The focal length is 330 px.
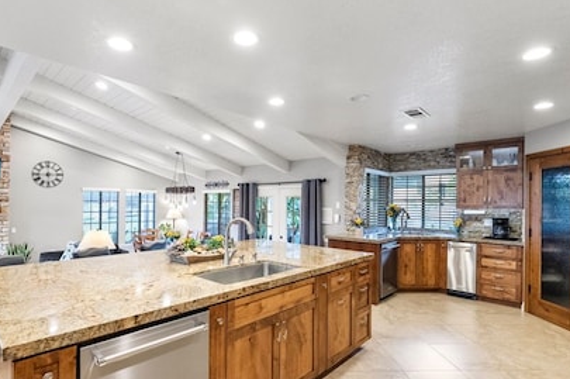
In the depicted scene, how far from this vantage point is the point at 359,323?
3072 mm

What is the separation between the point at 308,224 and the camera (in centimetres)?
661

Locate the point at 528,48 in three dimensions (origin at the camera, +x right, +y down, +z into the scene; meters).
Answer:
(1.58, -0.91, 2.34)

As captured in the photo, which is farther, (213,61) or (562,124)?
(562,124)

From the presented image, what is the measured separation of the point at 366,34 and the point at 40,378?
7.74ft

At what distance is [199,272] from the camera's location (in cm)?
231

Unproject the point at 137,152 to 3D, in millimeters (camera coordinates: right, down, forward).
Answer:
(-3541, -847, 7562)

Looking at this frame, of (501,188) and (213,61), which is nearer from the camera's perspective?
(213,61)

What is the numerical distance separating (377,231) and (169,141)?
4.34m

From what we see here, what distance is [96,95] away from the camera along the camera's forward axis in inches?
192

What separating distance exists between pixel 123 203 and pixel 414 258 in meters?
7.03

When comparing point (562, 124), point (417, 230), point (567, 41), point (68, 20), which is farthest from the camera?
point (417, 230)

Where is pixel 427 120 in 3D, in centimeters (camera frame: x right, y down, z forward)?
(168, -81, 413)

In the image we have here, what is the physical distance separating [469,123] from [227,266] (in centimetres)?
351

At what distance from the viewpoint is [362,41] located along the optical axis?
2.21m

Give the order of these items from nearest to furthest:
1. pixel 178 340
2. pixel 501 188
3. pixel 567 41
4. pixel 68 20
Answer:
pixel 178 340, pixel 68 20, pixel 567 41, pixel 501 188

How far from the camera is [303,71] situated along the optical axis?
8.90 ft

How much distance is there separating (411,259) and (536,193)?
1869mm

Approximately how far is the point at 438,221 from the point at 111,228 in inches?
295

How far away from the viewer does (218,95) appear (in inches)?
129

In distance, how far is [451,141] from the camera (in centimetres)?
532

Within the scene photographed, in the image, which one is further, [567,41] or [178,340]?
[567,41]

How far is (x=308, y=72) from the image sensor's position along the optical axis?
2.74 meters
